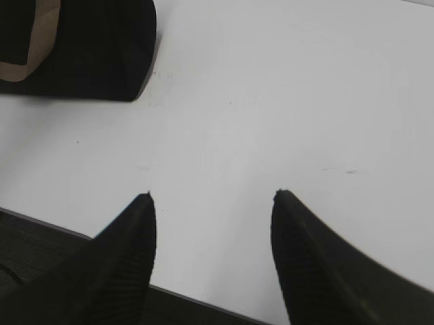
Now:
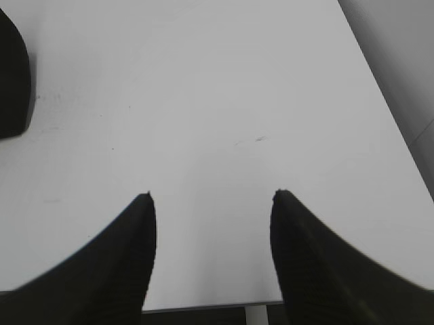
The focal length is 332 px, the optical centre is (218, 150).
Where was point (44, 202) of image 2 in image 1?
[134, 167]
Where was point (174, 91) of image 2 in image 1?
[276, 99]
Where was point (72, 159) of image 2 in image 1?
[168, 136]
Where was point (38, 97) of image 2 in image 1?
[154, 72]
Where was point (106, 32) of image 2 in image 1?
[228, 29]
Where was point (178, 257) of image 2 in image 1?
[236, 259]
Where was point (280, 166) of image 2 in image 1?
[365, 206]
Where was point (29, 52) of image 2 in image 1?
[157, 30]
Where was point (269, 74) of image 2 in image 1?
[380, 109]
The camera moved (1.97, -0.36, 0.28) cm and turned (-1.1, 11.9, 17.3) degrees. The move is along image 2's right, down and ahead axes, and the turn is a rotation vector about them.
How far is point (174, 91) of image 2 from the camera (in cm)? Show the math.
In image 1: (276, 99)
Lens distortion: small
Corrected for the turn = (276, 99) rotated by (1.1, -11.9, -17.3) degrees = (189, 88)
Parallax in x = 189 − 174 = 15 px
Pixels from centre = 189 − 218 = -29 px
Depth = (focal length × move right − pixels from centre × move ahead) / parallax = (332 × 1.97 − (-29) × 0.28) / 15 = (654.04 − (-8.12)) / 15 = 662.16 / 15 = 44.1 cm
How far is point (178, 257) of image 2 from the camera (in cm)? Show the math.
In image 1: (236, 259)
Lens distortion: small
Corrected for the turn = (236, 259) rotated by (1.1, -11.9, -17.3) degrees = (199, 252)
Parallax in x = 199 − 178 = 21 px
Pixels from centre = 199 − 218 = -19 px
Depth = (focal length × move right − pixels from centre × move ahead) / parallax = (332 × 1.97 − (-19) × 0.28) / 21 = (654.04 − (-5.32)) / 21 = 659.36 / 21 = 31.4 cm
